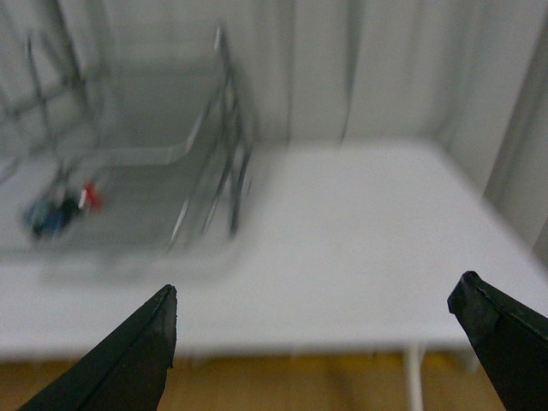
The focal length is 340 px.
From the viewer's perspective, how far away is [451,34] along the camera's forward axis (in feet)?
1.96

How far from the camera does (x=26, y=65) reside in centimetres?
59.1

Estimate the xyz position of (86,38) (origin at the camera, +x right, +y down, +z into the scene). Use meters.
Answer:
(-0.324, -0.294, 0.581)

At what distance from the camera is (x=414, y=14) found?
58.1cm

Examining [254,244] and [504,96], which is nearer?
[254,244]

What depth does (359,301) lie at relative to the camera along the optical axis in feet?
1.42

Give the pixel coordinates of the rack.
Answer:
[171, 128]

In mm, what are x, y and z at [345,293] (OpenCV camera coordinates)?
(93, 110, 446)

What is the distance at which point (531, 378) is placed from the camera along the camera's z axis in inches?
2.92

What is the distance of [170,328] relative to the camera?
0.09 metres

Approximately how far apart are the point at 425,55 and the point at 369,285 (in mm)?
442

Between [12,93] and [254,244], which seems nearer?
[254,244]

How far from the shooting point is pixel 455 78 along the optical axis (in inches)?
25.26

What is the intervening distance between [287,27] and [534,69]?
0.45 meters

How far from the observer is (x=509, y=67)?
60.5 centimetres

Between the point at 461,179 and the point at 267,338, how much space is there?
1.710 ft

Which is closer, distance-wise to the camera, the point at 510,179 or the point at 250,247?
the point at 250,247

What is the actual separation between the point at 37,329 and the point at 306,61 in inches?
22.91
